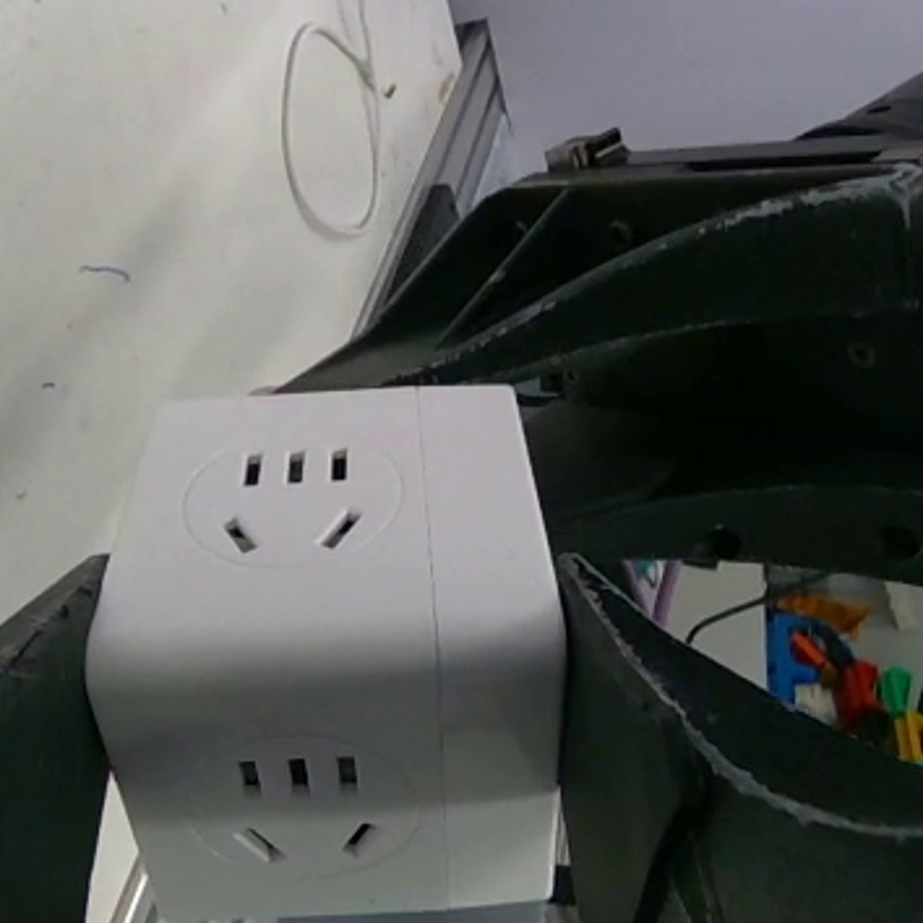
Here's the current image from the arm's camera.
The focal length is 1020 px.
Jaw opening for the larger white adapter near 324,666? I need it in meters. Something like 0.054 meters.
